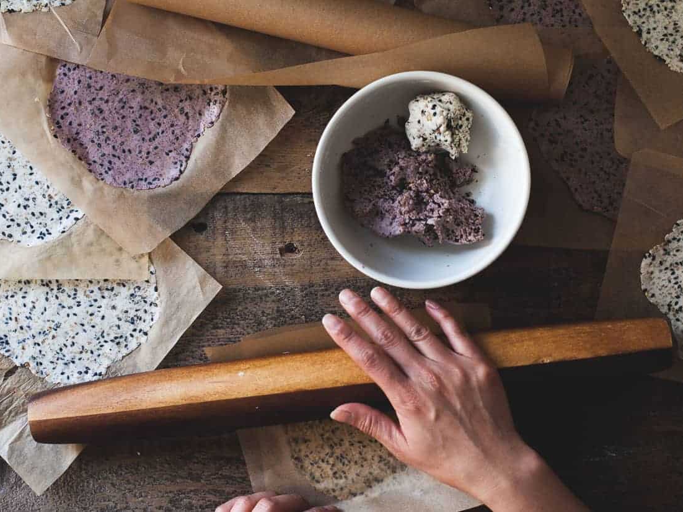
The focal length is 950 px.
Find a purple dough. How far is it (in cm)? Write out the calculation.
Position in the image: (131, 124)
Edge pixels: (51, 111), (201, 134)
Size in the image = sqrt((201 - 51)**2 + (134 - 111)**2) = 152 px
True size ~ 12.1 cm
Depth = focal length * true size / size in the image = 950 * 12.1 / 152 = 75.6 cm
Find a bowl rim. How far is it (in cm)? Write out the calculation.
Position in the image: (327, 223)
Edge pixels: (407, 70), (424, 287)
Size in the image = sqrt((424 - 407)**2 + (287 - 70)**2) = 218 px
True size ~ 15.6 cm
Depth = focal length * true size / size in the image = 950 * 15.6 / 218 = 68.0 cm
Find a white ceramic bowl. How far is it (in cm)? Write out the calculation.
Position in the image: (486, 189)
Edge pixels: (315, 203), (527, 165)
Size in the image = sqrt((527 - 315)**2 + (203 - 165)**2) = 215 px
True size ~ 16.0 cm
Depth = focal length * true size / size in the image = 950 * 16.0 / 215 = 70.7 cm
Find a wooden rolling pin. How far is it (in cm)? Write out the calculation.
Position in the image: (290, 383)
Edge pixels: (32, 419), (669, 332)
Size in the image = sqrt((669 - 32)**2 + (419 - 332)**2) = 643 px
True size ~ 47.9 cm
Depth = focal length * true size / size in the image = 950 * 47.9 / 643 = 70.8 cm
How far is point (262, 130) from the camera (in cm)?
74.8
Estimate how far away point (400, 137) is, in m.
0.71
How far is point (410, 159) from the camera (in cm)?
70.1
